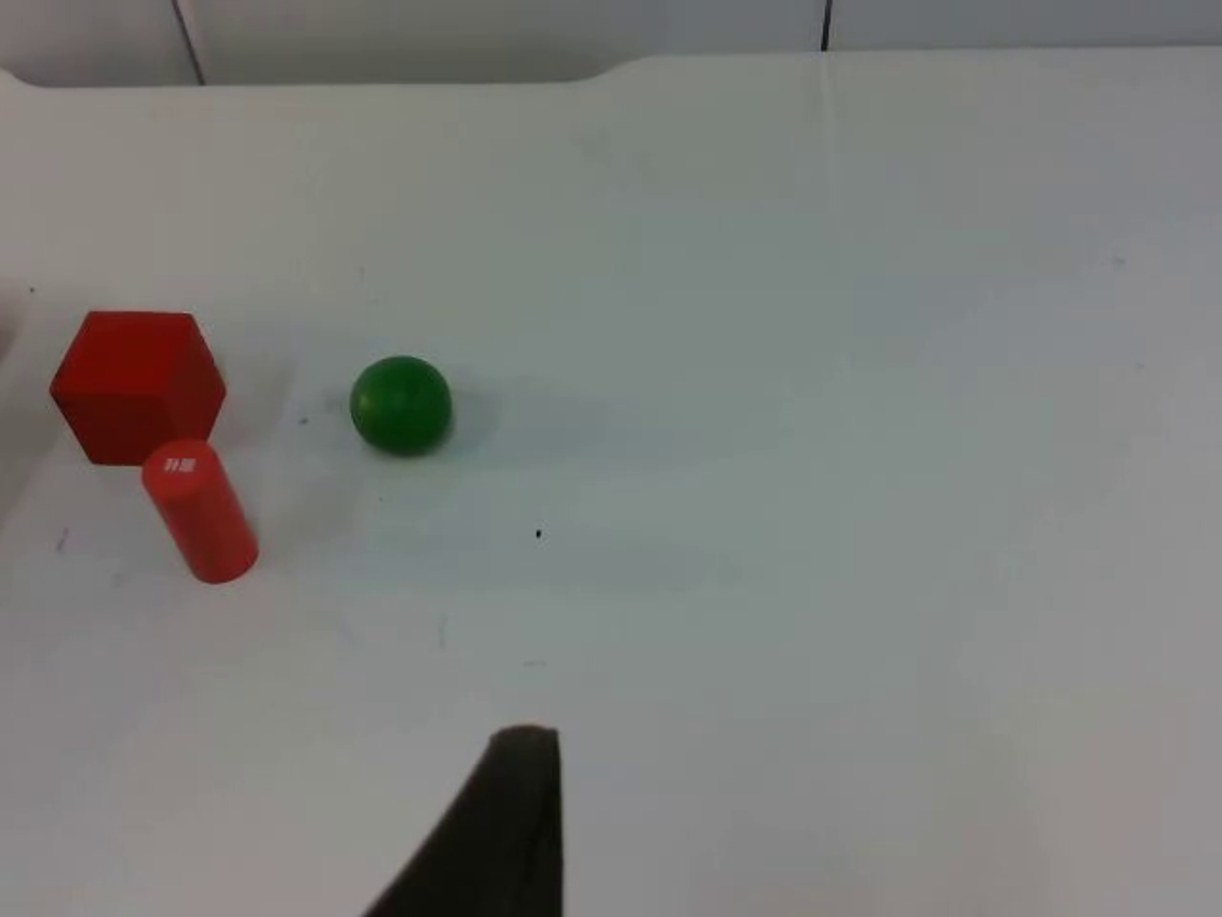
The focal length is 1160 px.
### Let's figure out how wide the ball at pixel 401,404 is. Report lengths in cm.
4.3cm

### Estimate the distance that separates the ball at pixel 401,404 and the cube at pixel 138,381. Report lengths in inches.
4.3in

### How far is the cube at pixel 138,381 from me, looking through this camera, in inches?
19.2in

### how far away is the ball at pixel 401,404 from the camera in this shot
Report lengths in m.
0.497m

